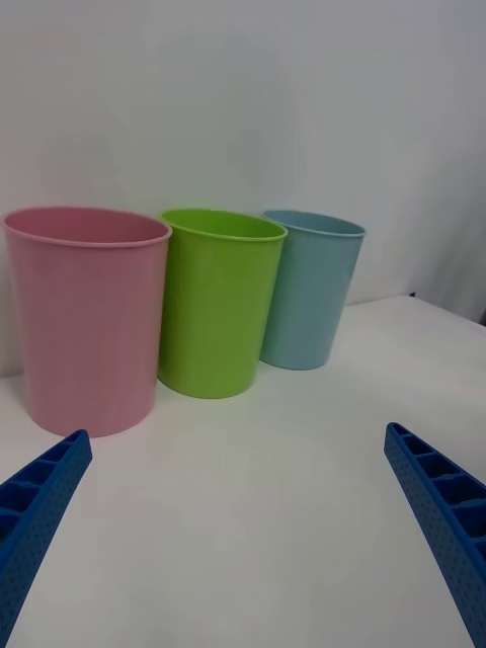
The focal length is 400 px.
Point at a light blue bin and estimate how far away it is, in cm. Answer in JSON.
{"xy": [316, 268], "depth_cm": 56.4}
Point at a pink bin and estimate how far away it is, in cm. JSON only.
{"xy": [88, 305], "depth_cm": 37.4}
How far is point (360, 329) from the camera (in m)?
0.821
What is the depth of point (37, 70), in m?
0.415
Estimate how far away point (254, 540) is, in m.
0.349
